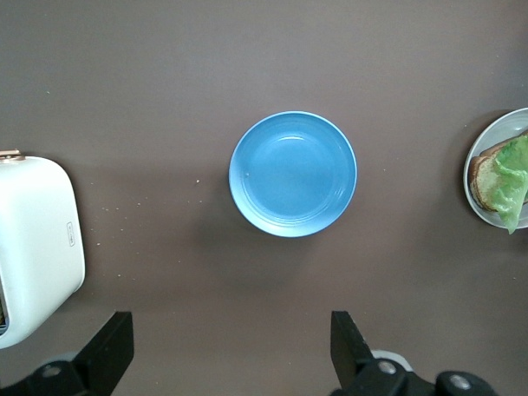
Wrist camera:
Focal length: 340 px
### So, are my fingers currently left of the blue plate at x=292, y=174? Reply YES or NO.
YES.

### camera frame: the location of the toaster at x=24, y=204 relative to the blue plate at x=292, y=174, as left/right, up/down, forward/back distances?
0.343 meters left / 0.043 meters down / 0.126 meters back.

